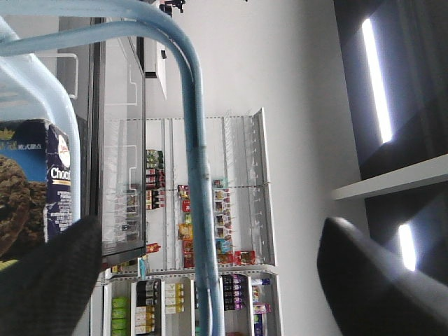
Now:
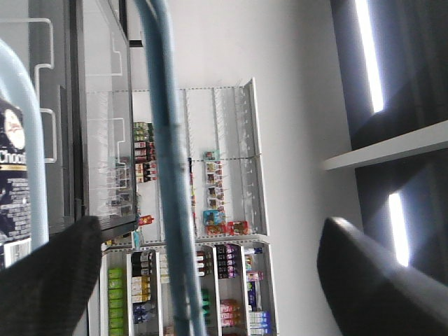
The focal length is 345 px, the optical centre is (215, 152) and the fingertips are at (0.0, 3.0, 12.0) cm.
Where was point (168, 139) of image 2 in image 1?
[196, 157]
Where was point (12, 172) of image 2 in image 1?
[61, 186]
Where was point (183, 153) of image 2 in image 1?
[207, 167]
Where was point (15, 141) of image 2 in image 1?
[64, 160]
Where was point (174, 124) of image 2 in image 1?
[202, 145]
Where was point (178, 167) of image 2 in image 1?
[204, 177]
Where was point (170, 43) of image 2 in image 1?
[200, 81]
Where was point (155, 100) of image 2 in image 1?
[187, 126]
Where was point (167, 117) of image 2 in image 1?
[196, 140]
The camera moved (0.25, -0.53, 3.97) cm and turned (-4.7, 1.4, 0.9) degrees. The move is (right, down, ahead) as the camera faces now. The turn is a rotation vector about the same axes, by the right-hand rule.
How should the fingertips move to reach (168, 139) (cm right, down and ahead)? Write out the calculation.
Same point in image 1: (196, 157)
Lens distortion: small
Without the rotation = (196, 157) rotated by (4.7, -1.4, -0.9) degrees = (187, 129)
Shift in x = 187 − 168 = 19 px
Pixels from centre = 187 − 215 = -28 px
Depth = (focal length × move right − pixels from centre × move ahead) ÷ shift = (345 × 0.25 − (-28) × 3.97) ÷ 19 = (86.25 − (-111.16)) ÷ 19 = 197.41 ÷ 19 = 10.4 cm
Right of the camera = (x − centre x) × depth ÷ focal length = (168 − 215) × 10.4 ÷ 345 = -1.4 cm
Down from the camera = (y − centre y) × depth ÷ focal length = (139 − 152) × 10.4 ÷ 345 = -0.4 cm
From the fingertips = (right, down, depth) − fingertips = (-1.4, -0.4, 10.4) − (0.0, 3.0, 12.0) = (-1.4, -3.4, -1.6) cm
Between the fingers? no
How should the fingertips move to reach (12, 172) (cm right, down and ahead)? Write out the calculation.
Same point in image 1: (61, 186)
Lens distortion: small
Without the rotation = (61, 186) rotated by (4.7, -1.4, -0.9) degrees = (52, 160)
Shift in x = 52 − 12 = 40 px
Pixels from centre = 52 − 215 = -163 px
Depth = (focal length × move right − pixels from centre × move ahead) ÷ shift = (345 × 0.25 − (-163) × 3.97) ÷ 40 = (86.25 − (-647.11)) ÷ 40 = 733.36 ÷ 40 = 18.3 cm
Right of the camera = (x − centre x) × depth ÷ focal length = (12 − 215) × 18.3 ÷ 345 = -10.8 cm
Down from the camera = (y − centre y) × depth ÷ focal length = (172 − 152) × 18.3 ÷ 345 = 1.1 cm
From the fingertips = (right, down, depth) − fingertips = (-10.8, 1.1, 18.3) − (0.0, 3.0, 12.0) = (-10.8, -1.9, 6.3) cm
Between the fingers? no
